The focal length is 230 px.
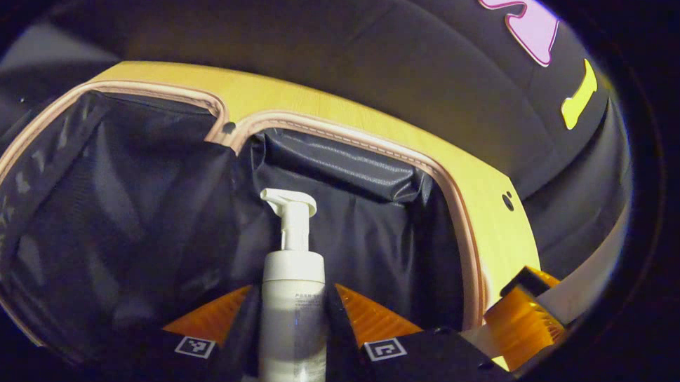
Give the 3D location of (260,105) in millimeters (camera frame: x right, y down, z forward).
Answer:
(-117, -150, 310)

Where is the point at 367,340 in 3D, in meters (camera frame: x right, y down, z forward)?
(0.016, 0.074, 0.079)

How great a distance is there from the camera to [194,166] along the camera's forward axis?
13.3 cm

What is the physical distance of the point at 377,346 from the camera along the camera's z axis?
2.77 inches

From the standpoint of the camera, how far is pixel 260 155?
21.3 cm

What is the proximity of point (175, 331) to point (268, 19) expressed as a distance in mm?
383

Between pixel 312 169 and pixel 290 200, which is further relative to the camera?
pixel 312 169

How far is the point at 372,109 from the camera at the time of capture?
421mm

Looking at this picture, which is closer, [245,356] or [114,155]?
[245,356]

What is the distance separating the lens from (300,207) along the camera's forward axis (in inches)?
6.55

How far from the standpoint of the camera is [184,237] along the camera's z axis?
10.8 cm

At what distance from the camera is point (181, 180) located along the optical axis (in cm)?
12.6

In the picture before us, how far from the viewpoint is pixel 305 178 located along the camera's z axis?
236 millimetres

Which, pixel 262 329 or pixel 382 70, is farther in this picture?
pixel 382 70

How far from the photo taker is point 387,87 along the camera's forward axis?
35.7 cm

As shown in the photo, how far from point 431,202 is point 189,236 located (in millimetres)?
223

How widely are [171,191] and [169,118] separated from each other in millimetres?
97

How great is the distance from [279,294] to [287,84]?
0.386m

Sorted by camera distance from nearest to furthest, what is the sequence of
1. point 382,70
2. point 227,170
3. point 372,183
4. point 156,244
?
point 156,244, point 227,170, point 372,183, point 382,70

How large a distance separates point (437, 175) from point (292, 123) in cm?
16.3

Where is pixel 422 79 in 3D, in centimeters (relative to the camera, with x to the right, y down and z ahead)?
(14.9, -21.2, 32.7)

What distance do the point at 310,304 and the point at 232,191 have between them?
0.345ft

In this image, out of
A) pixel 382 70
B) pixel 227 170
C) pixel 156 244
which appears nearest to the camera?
pixel 156 244
